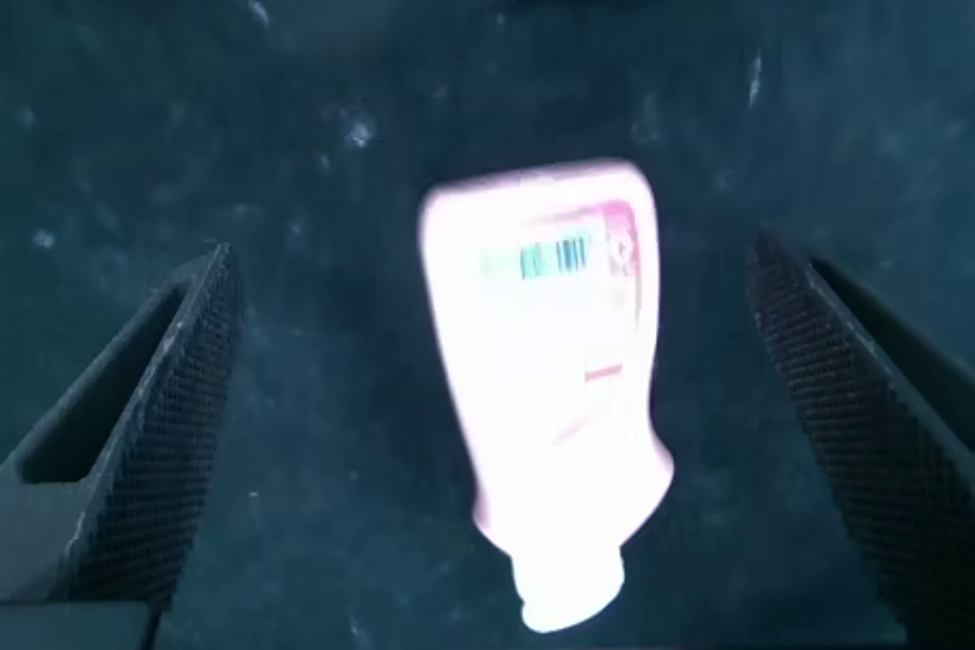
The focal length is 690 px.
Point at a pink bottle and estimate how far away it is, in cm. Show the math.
Location: (540, 245)
Endpoints: (460, 416), (649, 378)
Size in pixels = √((649 − 460)² + (416 − 378)²) = 193 px
Actual size ≈ 4.4 cm
Distance from the camera = focal length × actual size ÷ size in pixels = 690 × 4.4 ÷ 193 = 15.7 cm
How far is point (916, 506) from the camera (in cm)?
7.7
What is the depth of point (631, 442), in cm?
16.0
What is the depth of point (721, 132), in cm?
17.2
